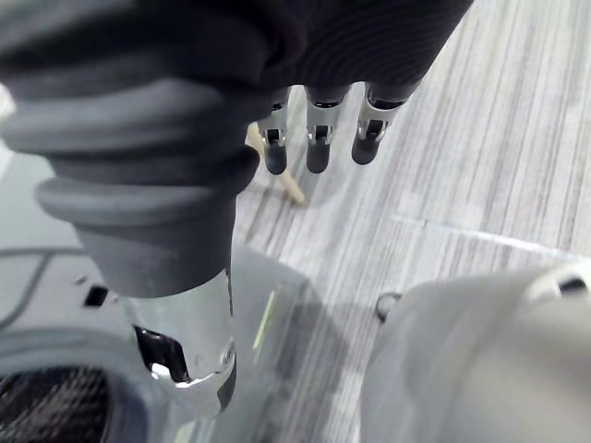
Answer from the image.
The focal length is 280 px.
[request] If you stretched a string from the point at (268, 412) straight to the point at (293, 242), how long would it be, in m? No need to be exact.
[reply] About 0.35 metres
[request] The point at (577, 145) to the point at (224, 278), how far, in m? No need to be exact.
[reply] About 0.72 metres
[request] How far into the scene is the point at (224, 278), counting from the camera, in m? No need to be exact.
[reply] About 0.07 metres
[request] Depth of the point at (577, 145) from the viewer, in m? No need to be exact.
[reply] About 0.50 metres
[request] How far apart are the point at (485, 306) and the point at (515, 81) in real space, point to point, in m? No need to be exact.
[reply] About 0.71 metres
[request] Next: the point at (515, 81) or the point at (42, 289), which is closer to the camera?
[reply] The point at (42, 289)
